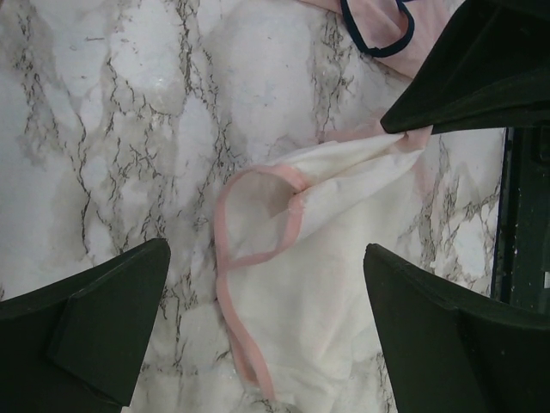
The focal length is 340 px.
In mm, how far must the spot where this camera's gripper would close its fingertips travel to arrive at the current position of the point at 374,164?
88

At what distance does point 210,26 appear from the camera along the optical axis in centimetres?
23.7

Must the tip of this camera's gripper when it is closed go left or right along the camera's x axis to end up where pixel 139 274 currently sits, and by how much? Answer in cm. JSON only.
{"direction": "left", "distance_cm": 4.2}

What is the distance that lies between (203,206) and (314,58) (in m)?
0.145

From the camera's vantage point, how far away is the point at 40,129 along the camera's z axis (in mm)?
198

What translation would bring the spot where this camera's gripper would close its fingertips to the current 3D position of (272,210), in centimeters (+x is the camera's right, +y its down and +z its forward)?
(0.3, -1.9, 8.4)

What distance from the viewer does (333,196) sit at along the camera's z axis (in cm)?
18.7

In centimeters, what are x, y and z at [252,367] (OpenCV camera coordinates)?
(-1.7, 10.9, 23.3)

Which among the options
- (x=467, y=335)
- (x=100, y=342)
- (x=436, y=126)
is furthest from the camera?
(x=436, y=126)

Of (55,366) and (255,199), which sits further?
(255,199)

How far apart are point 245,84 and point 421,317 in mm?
205

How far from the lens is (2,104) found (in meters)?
0.192

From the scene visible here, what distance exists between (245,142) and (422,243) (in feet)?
0.570

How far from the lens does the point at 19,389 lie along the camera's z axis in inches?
2.66

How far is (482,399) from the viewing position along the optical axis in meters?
0.066

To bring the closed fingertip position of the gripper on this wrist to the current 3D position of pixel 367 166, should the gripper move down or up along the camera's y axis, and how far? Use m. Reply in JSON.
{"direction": "up", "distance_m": 0.044}

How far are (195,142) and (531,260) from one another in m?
0.345

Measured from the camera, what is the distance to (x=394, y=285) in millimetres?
109

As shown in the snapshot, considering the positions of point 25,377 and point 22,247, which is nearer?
point 25,377

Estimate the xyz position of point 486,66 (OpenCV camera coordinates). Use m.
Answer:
(0.105, -0.072, 0.167)

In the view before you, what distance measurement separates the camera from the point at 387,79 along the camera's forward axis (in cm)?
28.8

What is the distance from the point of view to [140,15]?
22.1cm

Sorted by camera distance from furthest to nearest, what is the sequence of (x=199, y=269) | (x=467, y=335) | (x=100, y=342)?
(x=199, y=269)
(x=100, y=342)
(x=467, y=335)

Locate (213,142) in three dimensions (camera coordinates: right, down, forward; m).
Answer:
(-0.044, -0.047, 0.233)

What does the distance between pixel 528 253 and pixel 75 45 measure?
0.426 m

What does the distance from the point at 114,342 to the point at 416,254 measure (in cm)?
25.0

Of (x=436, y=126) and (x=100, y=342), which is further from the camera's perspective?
(x=436, y=126)
